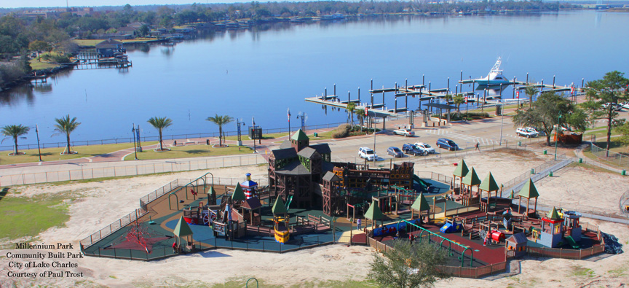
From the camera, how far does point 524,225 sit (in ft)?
143

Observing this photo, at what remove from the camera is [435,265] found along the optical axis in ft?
96.1

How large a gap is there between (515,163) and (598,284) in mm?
32219

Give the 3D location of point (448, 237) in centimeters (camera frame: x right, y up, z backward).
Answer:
(1080, -750, -4141)

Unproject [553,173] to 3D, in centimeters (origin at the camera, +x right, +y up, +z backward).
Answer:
(2770, -337, -5962)

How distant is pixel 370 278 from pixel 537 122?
51.0 m

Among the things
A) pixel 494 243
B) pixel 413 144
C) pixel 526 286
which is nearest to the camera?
pixel 526 286

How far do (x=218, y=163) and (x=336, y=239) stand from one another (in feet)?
96.4

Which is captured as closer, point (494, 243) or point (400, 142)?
point (494, 243)

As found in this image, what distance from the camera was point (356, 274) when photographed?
35.3 m

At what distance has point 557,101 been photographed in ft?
237

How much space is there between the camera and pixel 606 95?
68625mm

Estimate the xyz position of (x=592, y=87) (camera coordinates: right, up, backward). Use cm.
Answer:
(3874, 782, -7181)

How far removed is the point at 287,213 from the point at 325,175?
17.3ft

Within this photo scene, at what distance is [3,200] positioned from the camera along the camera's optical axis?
51281 millimetres

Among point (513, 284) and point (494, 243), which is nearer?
point (513, 284)

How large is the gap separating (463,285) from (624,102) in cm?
5702

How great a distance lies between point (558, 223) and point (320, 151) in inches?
879

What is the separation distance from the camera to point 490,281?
34344 mm

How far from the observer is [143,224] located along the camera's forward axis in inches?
1737

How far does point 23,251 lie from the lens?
39.1 meters

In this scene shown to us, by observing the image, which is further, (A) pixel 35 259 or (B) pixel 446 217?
(B) pixel 446 217

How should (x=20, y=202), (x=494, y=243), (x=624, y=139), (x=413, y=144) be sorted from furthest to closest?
1. (x=413, y=144)
2. (x=624, y=139)
3. (x=20, y=202)
4. (x=494, y=243)
